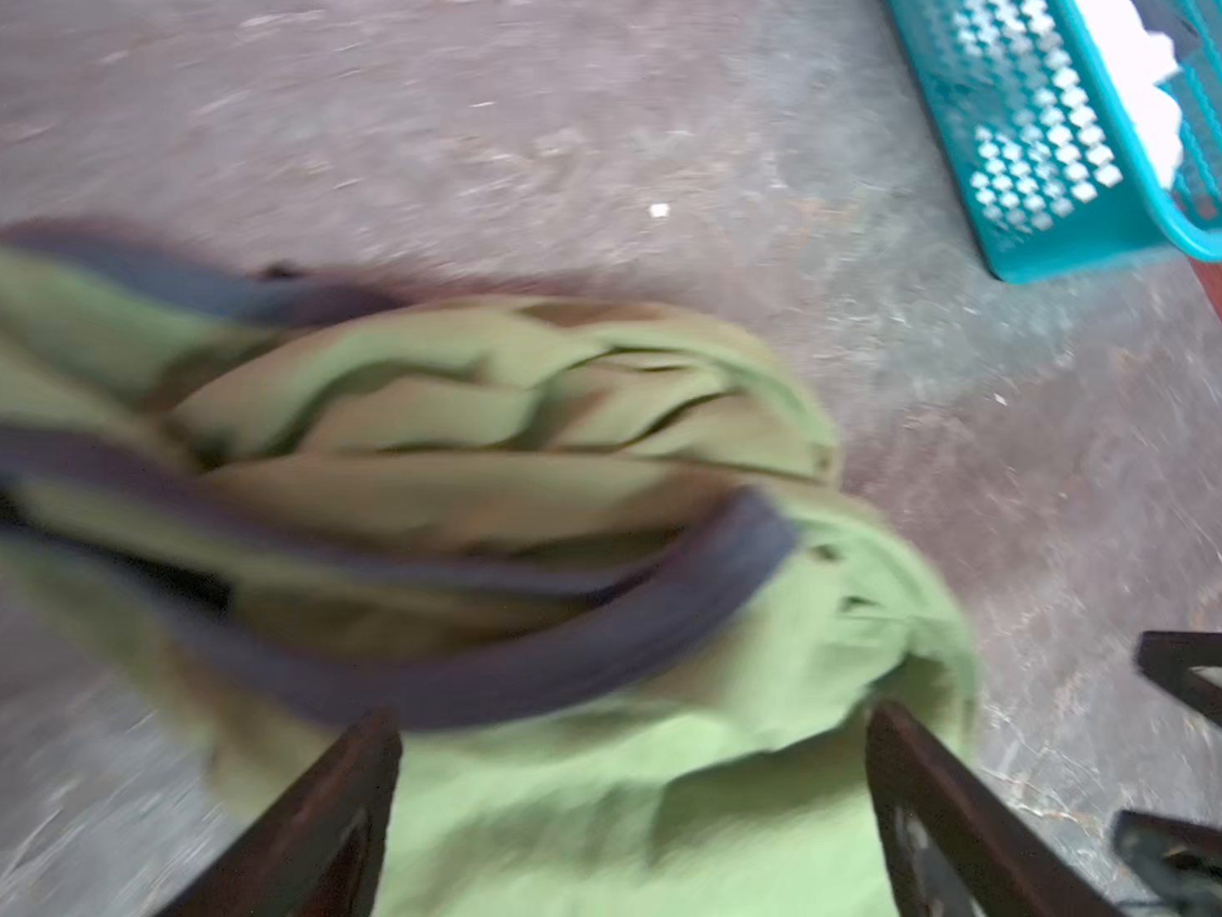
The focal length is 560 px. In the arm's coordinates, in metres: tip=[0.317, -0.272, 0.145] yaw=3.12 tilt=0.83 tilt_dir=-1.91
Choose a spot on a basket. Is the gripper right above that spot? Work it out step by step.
Basket: pixel (1135, 231)
Spot straight below the gripper: (567, 699)
Offset right in the image: about 0.291 m
Offset up in the image: about 0.190 m
Image right, in the arm's axes = (cos(yaw), sin(yaw)) = (cos(3.12), sin(3.12)) = (-1.000, 0.022)
Image up, in the arm's axes = (-sin(yaw), cos(yaw)) = (-0.022, -1.000)
Move = offset right * image right + offset up * image up = 0.291 * (-1.000, 0.022) + 0.190 * (-0.022, -1.000) = (-0.295, -0.184) m
Target = tip + move = (0.317, -0.272) + (-0.295, -0.184) = (0.022, -0.456) m
Distance to move = sqrt((-0.295)^2 + (-0.184)^2) = 0.348 m
Lined up (within 0.02 m)? 0.348 >= 0.02, so no
